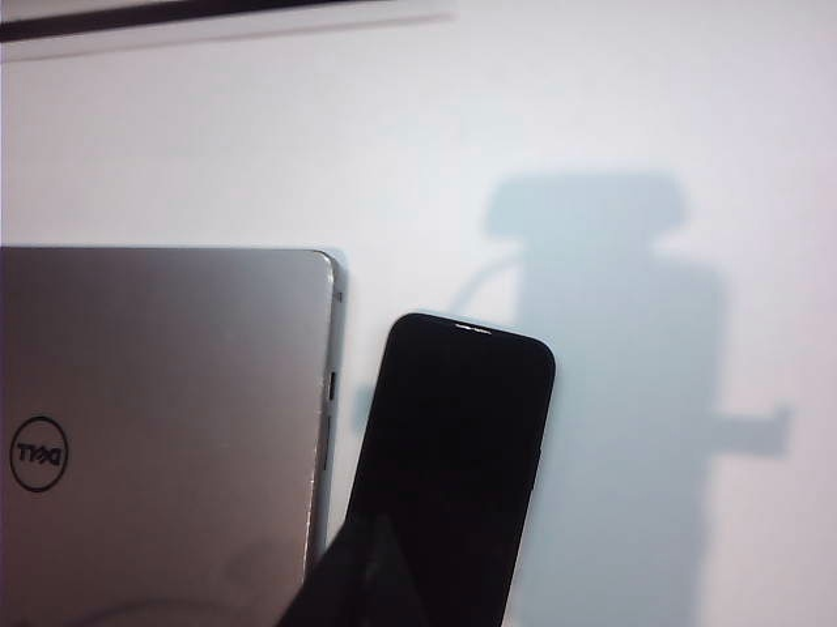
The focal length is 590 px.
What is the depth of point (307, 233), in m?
0.306
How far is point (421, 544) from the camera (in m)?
0.265
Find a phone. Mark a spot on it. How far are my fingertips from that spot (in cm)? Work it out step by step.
Where the fingertips would meet: pixel (370, 542), depth ≈ 9.6 cm
Phone: pixel (461, 404), depth ≈ 26.6 cm
Ahead = object depth - fingertip depth = 26.6 - 9.6 = 17.0 cm
Right of the fingertips ≈ 2.5 cm
Down from the fingertips ≈ 0.5 cm
Straight-line distance = √(ahead² + right² + down²) = √(17.0² + 2.5² + 0.5²) = 17.2 cm
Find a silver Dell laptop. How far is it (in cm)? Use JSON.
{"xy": [170, 372], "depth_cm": 30.0}
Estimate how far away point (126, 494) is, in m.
0.301
